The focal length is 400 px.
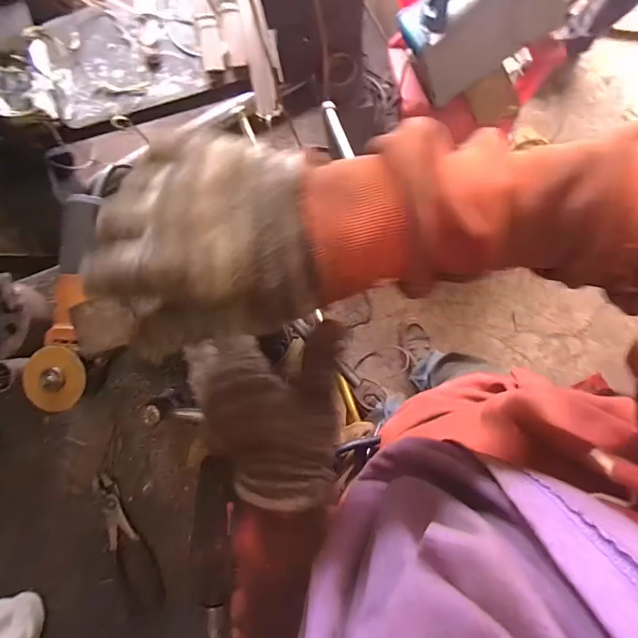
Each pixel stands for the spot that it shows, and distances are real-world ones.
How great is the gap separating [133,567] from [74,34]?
124.3 cm

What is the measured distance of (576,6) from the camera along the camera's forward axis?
108.1 centimetres

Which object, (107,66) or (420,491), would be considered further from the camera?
(107,66)

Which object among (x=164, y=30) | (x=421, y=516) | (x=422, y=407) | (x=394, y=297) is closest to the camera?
(x=421, y=516)

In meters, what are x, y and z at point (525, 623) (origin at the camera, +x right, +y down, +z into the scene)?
(0.085, 0.125, 0.162)

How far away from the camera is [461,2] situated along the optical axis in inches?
36.70

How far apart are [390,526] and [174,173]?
0.246 meters

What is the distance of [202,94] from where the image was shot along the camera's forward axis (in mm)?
1106

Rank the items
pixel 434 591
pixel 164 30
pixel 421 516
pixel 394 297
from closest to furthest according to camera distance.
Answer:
pixel 434 591
pixel 421 516
pixel 164 30
pixel 394 297

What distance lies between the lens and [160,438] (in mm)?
552

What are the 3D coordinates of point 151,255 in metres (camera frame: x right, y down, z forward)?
(-0.081, -0.030, 0.191)

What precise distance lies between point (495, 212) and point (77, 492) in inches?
24.12

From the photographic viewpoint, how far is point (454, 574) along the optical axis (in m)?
0.199

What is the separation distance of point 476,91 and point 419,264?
4.158 feet

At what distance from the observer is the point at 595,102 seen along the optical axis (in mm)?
1325

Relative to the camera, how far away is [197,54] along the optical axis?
1.036m

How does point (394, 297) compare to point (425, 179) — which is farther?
point (394, 297)

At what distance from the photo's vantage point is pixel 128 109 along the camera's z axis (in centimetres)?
104.0

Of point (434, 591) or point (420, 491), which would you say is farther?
point (420, 491)

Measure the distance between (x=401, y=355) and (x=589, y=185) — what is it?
1.157 m

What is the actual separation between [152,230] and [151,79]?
1.108m

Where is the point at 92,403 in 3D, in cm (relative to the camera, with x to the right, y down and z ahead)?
(-32.0, 12.0, 55.9)

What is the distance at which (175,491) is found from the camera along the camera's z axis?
1.805 feet
